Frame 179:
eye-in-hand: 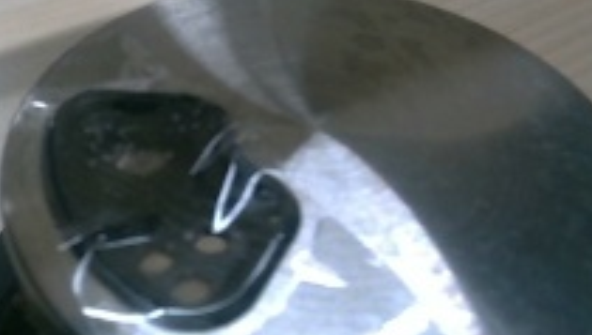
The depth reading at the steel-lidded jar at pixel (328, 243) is 6.7 cm.
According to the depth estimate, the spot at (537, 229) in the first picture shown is 7.1 cm from the camera.
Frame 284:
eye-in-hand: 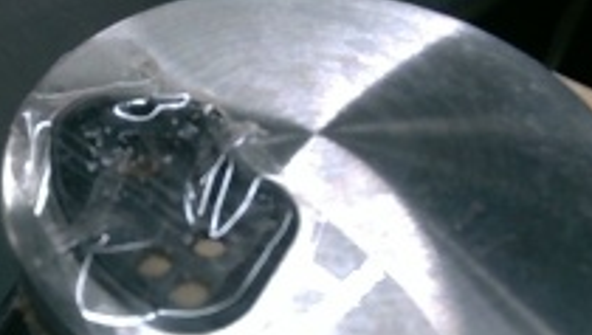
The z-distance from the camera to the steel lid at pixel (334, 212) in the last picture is 7.7 cm.
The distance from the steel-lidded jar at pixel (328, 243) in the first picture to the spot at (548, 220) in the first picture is 2.5 cm.
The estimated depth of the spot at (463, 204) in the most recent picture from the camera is 8.2 cm.
